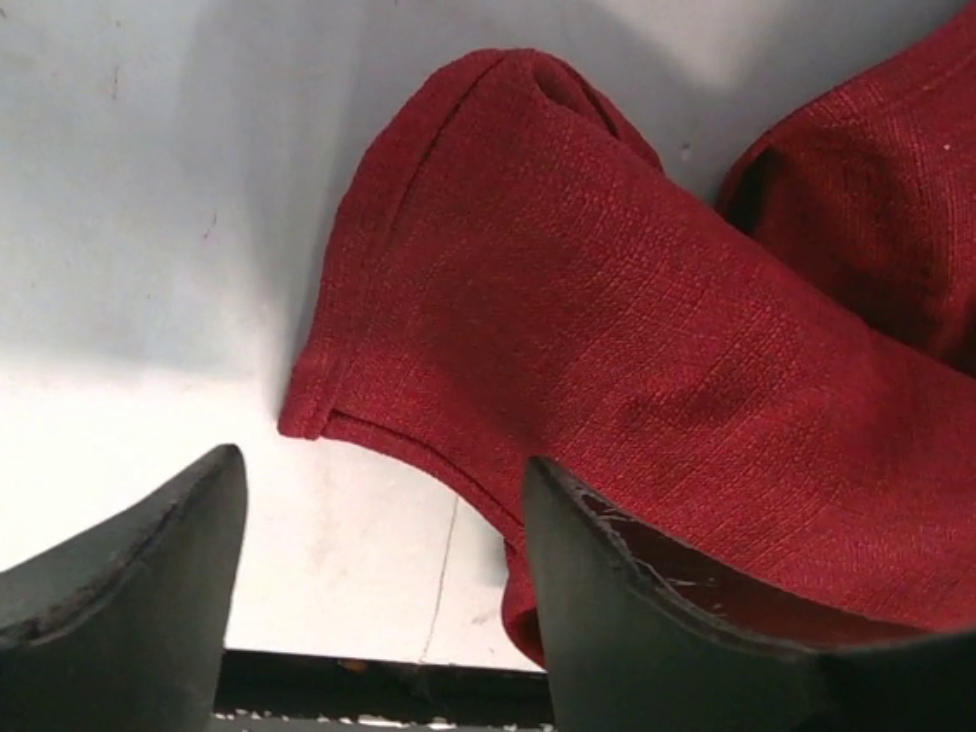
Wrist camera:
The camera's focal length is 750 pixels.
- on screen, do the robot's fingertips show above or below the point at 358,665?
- above
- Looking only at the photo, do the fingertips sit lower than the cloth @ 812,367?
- yes
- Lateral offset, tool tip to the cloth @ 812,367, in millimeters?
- 83mm right
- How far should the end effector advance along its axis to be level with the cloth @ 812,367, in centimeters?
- roughly 1.1cm
